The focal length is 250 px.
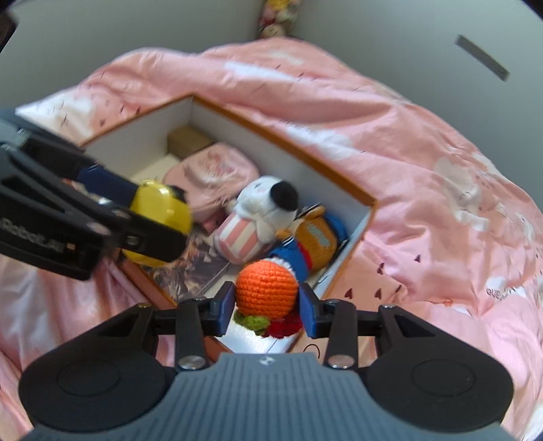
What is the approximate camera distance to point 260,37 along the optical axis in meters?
1.601

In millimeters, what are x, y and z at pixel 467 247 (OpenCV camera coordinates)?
(412, 38, 403)

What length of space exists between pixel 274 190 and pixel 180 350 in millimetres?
228

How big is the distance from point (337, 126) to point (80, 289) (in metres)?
0.498

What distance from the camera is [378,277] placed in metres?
0.305

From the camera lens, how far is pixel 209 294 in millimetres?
259

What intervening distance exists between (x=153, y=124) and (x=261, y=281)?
0.289 metres

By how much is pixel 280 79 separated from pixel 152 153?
0.961ft

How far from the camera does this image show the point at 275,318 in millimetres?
130

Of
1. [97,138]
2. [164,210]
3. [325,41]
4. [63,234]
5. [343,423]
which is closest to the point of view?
[343,423]

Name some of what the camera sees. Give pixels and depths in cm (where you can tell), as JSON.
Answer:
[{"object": "orange crocheted ball toy", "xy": [266, 292], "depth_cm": 12.5}, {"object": "box", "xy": [282, 139], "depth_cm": 29.0}, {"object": "tape measure", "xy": [160, 217]}, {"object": "dark booklet", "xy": [193, 271], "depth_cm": 26.7}]

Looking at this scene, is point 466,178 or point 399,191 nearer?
point 399,191

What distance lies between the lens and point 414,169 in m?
0.388

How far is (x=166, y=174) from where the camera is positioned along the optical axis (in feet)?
1.000

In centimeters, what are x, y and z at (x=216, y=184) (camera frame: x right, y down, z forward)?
(-6.0, -5.3, 29.6)

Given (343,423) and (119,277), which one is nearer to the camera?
(343,423)

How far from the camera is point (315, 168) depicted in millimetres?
286

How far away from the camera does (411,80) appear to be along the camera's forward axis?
1.370 meters
